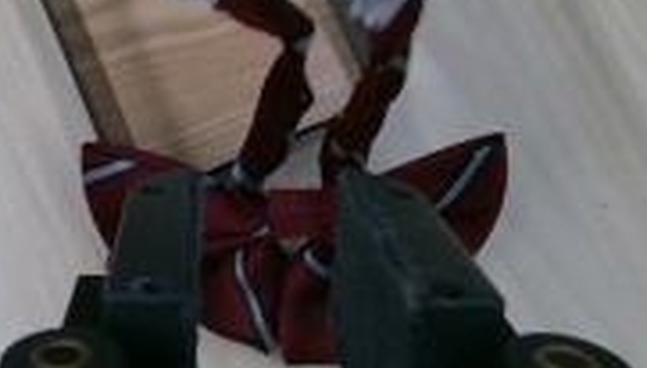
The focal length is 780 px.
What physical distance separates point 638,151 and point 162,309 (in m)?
0.27

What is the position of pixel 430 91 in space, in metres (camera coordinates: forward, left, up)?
(0.302, -0.038, 0.035)

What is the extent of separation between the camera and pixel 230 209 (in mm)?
238

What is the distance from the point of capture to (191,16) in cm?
28.1

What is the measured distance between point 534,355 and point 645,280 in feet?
0.82

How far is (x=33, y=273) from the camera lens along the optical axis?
269 millimetres

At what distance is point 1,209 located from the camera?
0.885 feet

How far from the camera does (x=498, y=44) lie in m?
0.31

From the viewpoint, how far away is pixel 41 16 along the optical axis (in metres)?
0.28

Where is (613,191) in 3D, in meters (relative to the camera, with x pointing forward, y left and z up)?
(0.306, -0.104, -0.002)

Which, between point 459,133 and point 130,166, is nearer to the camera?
point 130,166

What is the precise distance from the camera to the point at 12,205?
270mm

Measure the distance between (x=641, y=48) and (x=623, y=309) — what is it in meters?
0.10

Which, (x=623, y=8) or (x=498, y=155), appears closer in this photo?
(x=498, y=155)

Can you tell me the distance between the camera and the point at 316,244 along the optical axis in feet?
0.83

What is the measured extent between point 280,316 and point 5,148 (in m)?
0.12

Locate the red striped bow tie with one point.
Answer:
[291,237]
